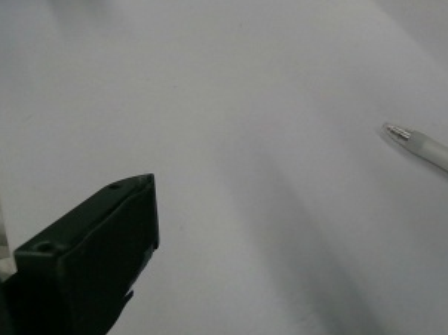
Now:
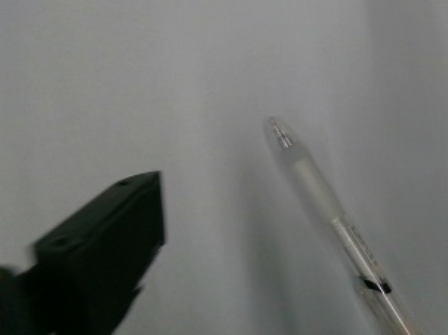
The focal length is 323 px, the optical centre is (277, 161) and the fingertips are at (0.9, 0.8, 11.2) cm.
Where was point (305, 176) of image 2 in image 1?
[435, 151]
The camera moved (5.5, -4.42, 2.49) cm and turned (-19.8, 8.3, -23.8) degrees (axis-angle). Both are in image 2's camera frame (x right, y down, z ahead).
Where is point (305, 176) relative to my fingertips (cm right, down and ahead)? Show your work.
Match in image 1: (435, 151)
Lens distortion: small
Corrected for the turn = (435, 151) rotated by (19.8, -8.3, 23.8) degrees = (400, 97)
Parallax in x = 400 - 305 = 95 px
Pixels from centre = 400 - 277 = 123 px
Depth = (focal length * move right - pixels from centre * move ahead) / parallax = (323 * 5.5 - 123 * 2.49) / 95 = (1776.5 - 306.27) / 95 = 1470.23 / 95 = 15.5 cm
Right of the camera = (x - centre x) * depth / focal length = (305 - 277) * 15.5 / 323 = 1.3 cm
Down from the camera = (y - centre y) * depth / focal length = (176 - 161) * 15.5 / 323 = 0.7 cm
From the fingertips = (right, down, depth) - fingertips = (1.3, 0.7, 15.5) - (0.9, 0.8, 11.2) = (0.4, -0.1, 4.3) cm
Between the fingers? no
